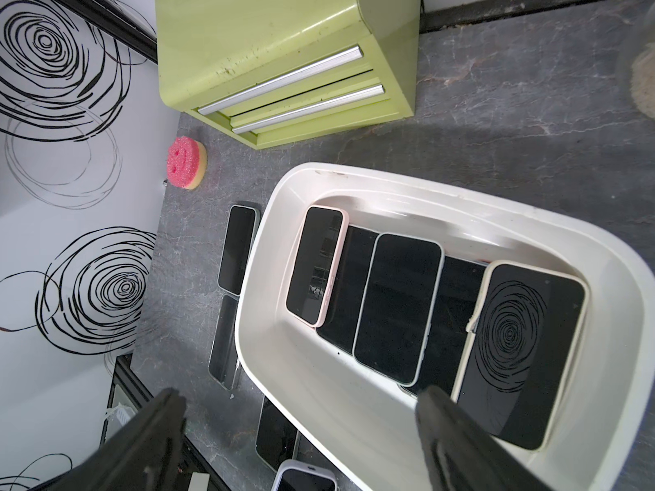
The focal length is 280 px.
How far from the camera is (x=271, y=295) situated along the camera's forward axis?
415 millimetres

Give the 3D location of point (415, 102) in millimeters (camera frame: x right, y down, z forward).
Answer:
(109, -169, 361)

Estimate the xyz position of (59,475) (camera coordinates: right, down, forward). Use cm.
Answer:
(-68.7, 55.1, 64.1)

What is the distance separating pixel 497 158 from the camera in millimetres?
313

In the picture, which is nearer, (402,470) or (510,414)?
(510,414)

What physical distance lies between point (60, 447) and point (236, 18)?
0.973m

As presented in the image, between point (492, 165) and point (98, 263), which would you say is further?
point (98, 263)

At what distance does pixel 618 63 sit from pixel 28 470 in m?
1.210

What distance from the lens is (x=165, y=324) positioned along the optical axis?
0.602 metres

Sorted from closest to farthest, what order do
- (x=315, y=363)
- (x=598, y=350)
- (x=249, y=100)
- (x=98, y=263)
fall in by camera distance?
(x=598, y=350) < (x=249, y=100) < (x=315, y=363) < (x=98, y=263)

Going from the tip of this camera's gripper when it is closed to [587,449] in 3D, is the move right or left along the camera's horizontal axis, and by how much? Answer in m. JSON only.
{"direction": "right", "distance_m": 0.193}

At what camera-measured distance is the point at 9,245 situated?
0.481m

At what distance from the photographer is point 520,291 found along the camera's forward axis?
0.264m

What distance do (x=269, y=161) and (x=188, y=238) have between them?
10.16 inches

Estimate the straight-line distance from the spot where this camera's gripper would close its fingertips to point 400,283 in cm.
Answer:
24.1

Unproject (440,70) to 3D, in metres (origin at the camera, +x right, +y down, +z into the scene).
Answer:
(0.136, -0.199, 0.349)

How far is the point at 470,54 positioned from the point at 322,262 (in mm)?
286

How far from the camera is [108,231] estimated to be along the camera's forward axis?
616mm

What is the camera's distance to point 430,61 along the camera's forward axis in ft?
1.168

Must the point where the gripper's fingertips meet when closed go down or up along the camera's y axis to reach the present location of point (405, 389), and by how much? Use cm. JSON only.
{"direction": "down", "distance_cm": 9.9}

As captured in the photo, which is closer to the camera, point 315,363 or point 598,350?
point 598,350

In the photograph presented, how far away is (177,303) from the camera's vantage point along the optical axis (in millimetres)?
584

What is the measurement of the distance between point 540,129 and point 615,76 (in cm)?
6.2

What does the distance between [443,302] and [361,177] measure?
0.153 m

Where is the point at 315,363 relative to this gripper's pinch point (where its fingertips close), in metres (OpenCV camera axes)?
(-0.010, 0.106, 0.299)

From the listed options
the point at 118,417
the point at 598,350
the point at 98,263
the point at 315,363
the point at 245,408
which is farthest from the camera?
the point at 118,417

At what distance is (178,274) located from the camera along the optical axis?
590 mm
